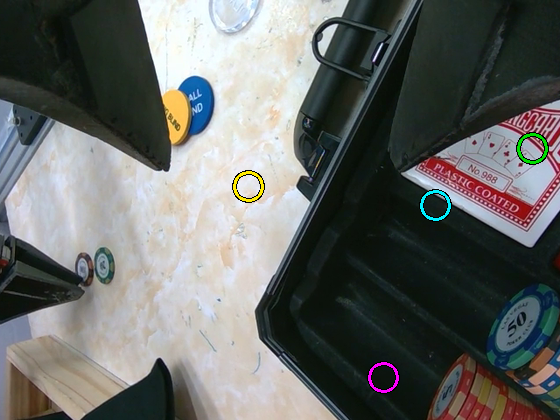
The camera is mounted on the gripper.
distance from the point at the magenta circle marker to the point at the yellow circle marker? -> 158mm
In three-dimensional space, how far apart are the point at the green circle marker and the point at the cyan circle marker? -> 46mm
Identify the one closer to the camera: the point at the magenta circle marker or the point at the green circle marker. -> the point at the green circle marker
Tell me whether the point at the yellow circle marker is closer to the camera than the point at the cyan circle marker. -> no
